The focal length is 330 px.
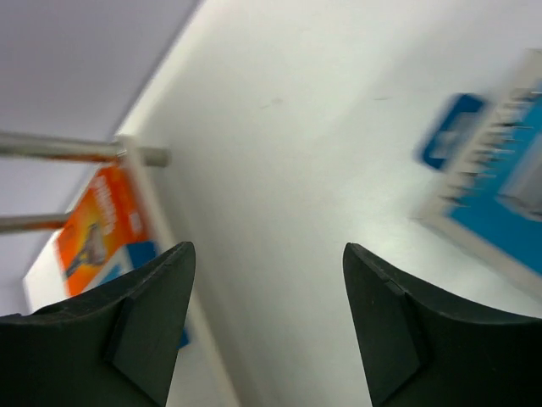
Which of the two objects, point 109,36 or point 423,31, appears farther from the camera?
point 109,36

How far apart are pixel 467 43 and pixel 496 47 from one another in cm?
1.7

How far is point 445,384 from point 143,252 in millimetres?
313

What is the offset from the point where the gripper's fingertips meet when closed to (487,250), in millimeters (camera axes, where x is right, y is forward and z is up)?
(130, 43, -9)

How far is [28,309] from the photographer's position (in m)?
0.837

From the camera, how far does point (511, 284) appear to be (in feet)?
0.696

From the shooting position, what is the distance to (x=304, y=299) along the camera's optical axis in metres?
0.312

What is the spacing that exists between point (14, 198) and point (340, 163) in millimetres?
569

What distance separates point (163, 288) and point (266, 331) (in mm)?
261

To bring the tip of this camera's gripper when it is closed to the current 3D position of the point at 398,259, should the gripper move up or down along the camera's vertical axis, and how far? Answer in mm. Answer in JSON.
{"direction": "down", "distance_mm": 25}

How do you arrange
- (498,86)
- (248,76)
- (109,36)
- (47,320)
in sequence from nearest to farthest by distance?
(47,320) → (498,86) → (248,76) → (109,36)

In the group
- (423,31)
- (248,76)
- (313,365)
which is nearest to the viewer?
(423,31)

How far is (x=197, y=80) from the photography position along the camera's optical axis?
1.297 feet

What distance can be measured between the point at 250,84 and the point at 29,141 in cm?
22.1

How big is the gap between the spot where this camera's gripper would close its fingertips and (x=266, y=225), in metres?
0.188

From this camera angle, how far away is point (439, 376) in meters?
0.063

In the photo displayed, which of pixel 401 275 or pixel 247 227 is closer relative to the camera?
pixel 401 275

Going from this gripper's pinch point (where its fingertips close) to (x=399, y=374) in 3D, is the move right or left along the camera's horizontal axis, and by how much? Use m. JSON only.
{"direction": "right", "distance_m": 0.035}

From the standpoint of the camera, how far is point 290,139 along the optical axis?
1.034 ft

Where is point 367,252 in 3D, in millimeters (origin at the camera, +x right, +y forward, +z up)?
(37, 126, -19)

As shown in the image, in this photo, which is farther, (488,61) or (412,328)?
(488,61)

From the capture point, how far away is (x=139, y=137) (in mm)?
477

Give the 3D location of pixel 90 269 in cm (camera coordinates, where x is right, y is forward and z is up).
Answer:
(-21.0, 38.8, -7.8)

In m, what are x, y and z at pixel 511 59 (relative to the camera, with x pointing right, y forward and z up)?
(0.153, 0.208, 0.090)

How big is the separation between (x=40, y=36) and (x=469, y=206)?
1.430 feet

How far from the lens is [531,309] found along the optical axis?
20.6 centimetres

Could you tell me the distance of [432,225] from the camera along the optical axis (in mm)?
210
